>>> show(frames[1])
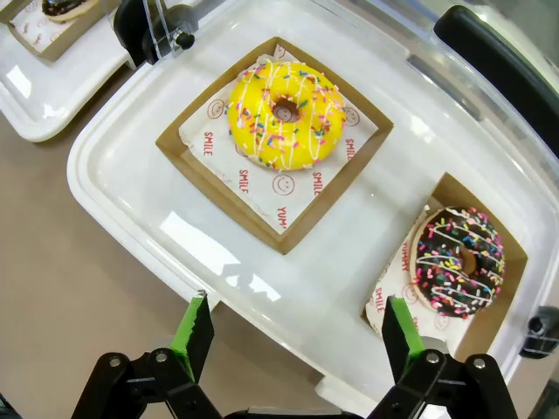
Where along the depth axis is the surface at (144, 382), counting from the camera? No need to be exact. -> 0.09 meters
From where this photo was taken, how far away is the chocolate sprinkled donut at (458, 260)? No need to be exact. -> 0.22 meters
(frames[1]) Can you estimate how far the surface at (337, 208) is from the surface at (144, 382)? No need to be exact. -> 0.20 meters
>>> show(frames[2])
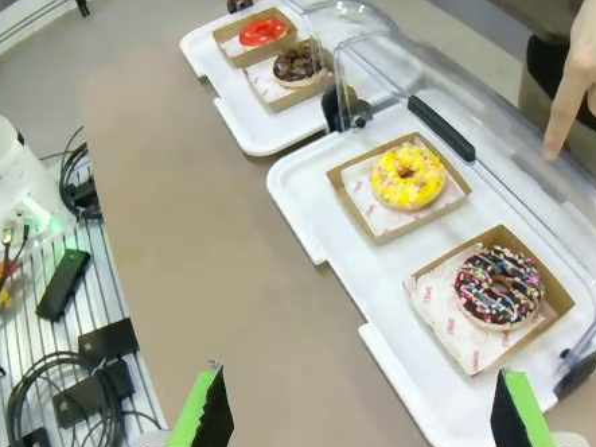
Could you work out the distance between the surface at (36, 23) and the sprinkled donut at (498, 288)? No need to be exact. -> 4.41 meters
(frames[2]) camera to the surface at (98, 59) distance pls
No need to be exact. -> 2.92 meters
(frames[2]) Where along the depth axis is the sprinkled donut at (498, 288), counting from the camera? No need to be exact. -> 0.49 meters
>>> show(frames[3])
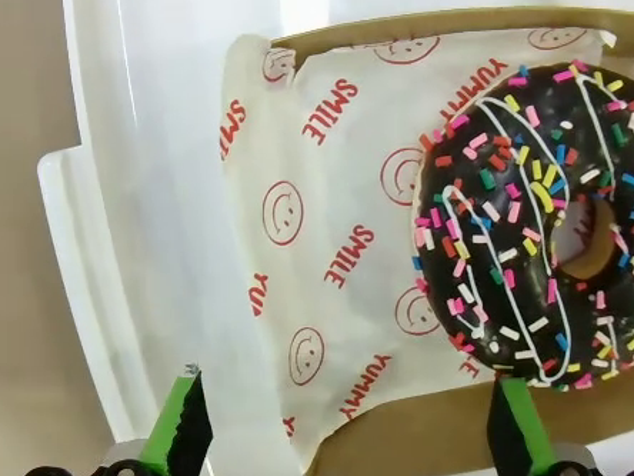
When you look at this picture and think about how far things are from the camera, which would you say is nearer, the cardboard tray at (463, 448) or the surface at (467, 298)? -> the surface at (467, 298)
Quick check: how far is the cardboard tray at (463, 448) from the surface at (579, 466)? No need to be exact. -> 0.07 meters
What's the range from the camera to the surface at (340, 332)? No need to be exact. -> 0.17 meters
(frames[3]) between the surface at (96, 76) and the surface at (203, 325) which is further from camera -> the surface at (203, 325)
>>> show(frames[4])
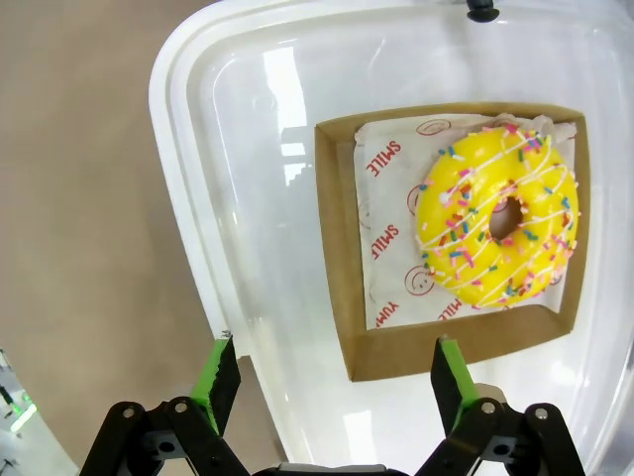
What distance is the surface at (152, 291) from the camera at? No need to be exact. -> 0.20 meters
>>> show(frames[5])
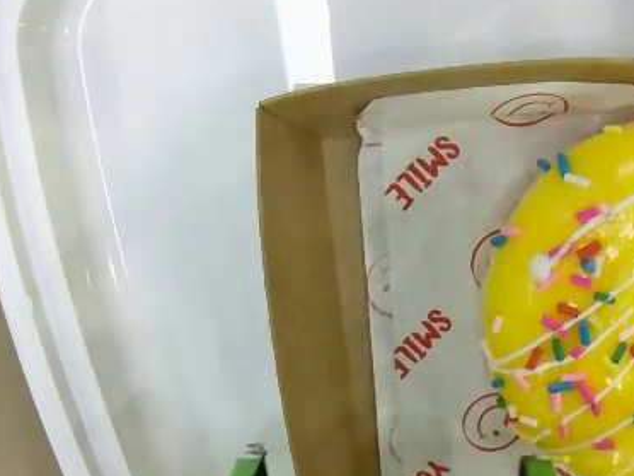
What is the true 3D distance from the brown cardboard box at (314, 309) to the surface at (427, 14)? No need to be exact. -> 0.07 meters
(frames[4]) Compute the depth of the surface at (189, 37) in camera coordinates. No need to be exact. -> 0.14 meters
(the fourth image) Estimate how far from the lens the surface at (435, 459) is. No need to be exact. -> 0.07 meters
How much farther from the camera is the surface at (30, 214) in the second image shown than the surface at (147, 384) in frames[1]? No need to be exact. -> 0.83 meters
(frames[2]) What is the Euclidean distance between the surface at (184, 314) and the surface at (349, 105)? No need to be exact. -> 0.35 meters
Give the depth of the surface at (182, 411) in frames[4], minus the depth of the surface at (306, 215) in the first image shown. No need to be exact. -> -0.15 meters
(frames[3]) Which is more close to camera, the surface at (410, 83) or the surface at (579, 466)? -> the surface at (579, 466)
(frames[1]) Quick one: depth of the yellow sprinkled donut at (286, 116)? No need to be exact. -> 0.25 meters
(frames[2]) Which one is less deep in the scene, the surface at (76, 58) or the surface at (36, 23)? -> the surface at (76, 58)
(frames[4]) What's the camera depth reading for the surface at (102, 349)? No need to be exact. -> 0.22 meters
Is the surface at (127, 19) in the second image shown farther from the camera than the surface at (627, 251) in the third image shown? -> yes
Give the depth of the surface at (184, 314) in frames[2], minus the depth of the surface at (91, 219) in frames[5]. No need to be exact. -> 0.44 meters
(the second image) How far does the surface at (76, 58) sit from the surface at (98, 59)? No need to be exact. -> 0.28 meters
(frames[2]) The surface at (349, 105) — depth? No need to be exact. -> 0.65 meters
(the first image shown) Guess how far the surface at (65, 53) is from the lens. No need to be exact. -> 0.25 meters
